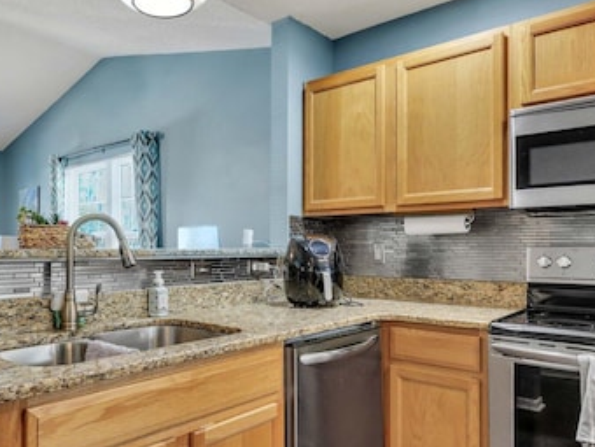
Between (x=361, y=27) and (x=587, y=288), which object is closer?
(x=587, y=288)

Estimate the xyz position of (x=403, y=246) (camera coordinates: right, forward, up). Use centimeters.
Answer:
(55, 275, -13)

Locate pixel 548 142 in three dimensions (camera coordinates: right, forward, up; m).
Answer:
(0.96, 2.11, 0.31)

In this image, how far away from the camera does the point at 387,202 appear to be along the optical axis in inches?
98.5

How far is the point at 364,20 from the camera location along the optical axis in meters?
2.82

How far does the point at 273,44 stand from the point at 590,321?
6.53ft

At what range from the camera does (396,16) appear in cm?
281

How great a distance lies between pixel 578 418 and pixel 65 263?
1780 mm

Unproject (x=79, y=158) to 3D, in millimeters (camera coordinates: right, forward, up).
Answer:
(-2477, 5286, 731)

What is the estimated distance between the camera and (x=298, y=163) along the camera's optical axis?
2753mm

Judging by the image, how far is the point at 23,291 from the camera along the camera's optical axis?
151 centimetres

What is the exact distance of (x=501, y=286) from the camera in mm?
2411

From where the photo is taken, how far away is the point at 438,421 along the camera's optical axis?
2007mm

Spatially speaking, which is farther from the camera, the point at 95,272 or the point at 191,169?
the point at 191,169

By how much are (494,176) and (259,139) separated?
1.94 meters

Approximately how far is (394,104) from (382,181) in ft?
1.22

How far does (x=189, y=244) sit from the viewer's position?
353 centimetres

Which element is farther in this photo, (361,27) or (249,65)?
(249,65)

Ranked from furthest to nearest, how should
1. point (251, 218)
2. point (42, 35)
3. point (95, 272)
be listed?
point (42, 35), point (251, 218), point (95, 272)

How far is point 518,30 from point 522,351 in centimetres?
130

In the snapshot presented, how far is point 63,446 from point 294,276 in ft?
4.64

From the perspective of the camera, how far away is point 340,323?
6.10 ft

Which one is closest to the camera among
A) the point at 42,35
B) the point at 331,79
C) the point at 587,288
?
the point at 587,288
